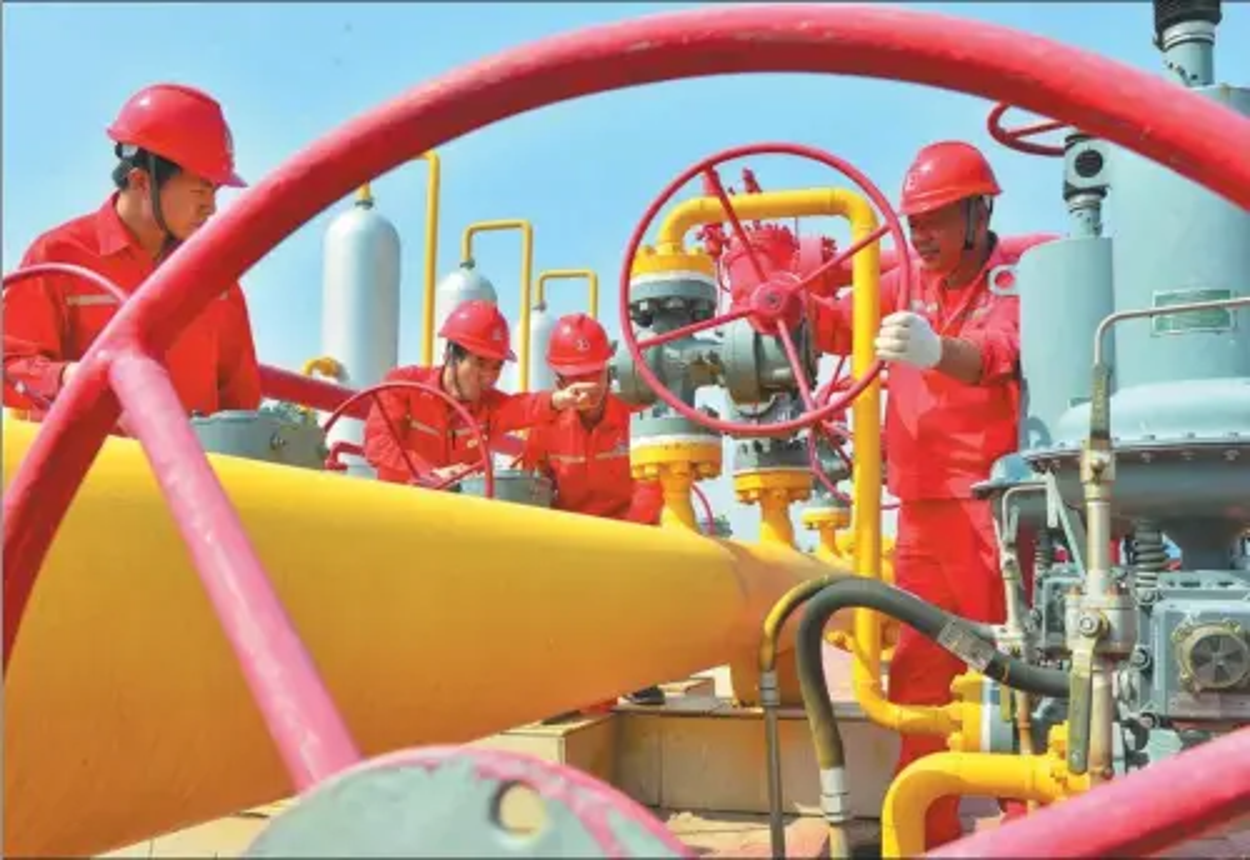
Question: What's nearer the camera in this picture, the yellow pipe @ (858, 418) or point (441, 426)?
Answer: yellow pipe @ (858, 418)

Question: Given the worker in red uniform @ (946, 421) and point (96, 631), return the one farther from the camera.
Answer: worker in red uniform @ (946, 421)

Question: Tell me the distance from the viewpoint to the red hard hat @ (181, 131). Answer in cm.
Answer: 411

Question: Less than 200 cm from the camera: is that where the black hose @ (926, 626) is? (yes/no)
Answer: no

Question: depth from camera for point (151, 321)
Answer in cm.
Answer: 238

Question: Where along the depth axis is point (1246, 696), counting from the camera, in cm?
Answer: 307

